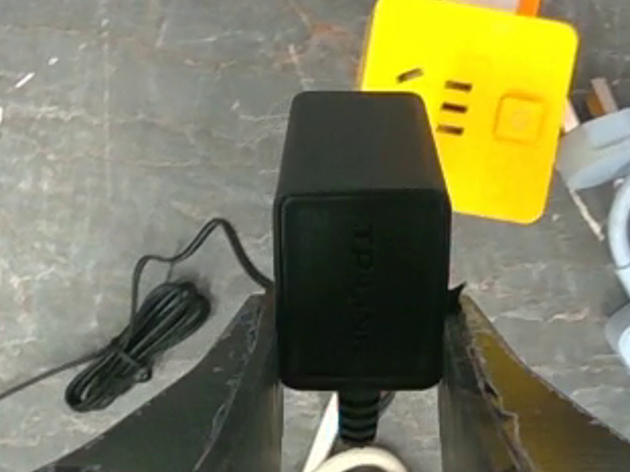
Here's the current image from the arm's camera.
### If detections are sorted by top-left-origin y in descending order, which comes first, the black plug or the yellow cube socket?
the black plug

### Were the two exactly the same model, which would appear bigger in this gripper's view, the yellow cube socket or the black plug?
the black plug

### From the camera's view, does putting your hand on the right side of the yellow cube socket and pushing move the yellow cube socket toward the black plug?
yes

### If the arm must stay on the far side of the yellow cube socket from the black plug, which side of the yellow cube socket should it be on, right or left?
right

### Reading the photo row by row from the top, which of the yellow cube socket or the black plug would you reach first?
the yellow cube socket

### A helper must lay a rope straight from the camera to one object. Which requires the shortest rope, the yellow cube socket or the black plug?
the black plug

